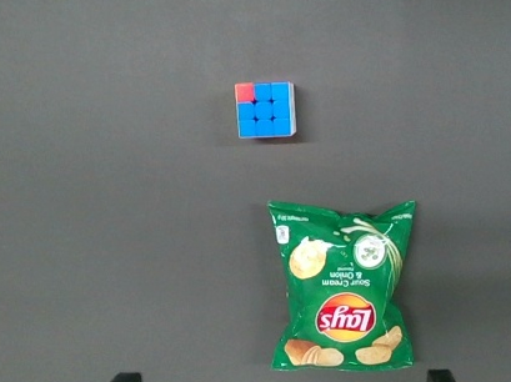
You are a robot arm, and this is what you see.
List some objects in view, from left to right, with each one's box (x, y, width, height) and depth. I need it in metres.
- rubik's cube: [235, 82, 61, 57]; 0.499 m
- green chip bag: [269, 201, 147, 170]; 0.533 m

